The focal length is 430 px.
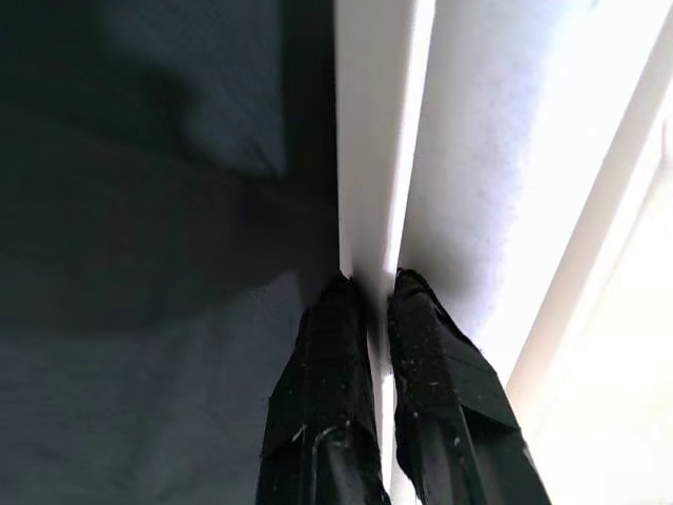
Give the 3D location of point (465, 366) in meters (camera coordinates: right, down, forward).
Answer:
(0.020, 0.019, 0.066)

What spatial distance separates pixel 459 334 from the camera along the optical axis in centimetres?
7.4

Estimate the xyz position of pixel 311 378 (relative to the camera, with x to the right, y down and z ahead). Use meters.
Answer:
(-0.004, 0.020, 0.066)

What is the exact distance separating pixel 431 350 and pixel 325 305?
2.3cm

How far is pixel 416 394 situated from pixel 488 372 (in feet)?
0.05

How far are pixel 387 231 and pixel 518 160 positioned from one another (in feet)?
0.10

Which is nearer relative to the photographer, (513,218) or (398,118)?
(398,118)

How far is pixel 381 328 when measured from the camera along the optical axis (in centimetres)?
8.4

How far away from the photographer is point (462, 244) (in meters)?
0.10

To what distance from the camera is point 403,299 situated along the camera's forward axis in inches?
3.06

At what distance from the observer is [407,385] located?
0.211 ft

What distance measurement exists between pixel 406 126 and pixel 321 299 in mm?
40

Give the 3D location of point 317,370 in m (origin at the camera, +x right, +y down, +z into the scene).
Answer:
(-0.003, 0.019, 0.067)

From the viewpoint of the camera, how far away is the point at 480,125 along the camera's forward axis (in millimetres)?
78

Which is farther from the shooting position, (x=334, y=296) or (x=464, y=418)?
(x=334, y=296)

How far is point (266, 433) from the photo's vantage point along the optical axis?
0.07m

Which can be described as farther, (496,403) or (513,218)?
(513,218)

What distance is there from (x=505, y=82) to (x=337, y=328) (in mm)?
52

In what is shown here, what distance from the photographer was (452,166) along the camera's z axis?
8.2cm

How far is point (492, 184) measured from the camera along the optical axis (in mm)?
85

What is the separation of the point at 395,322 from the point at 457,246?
0.03 meters
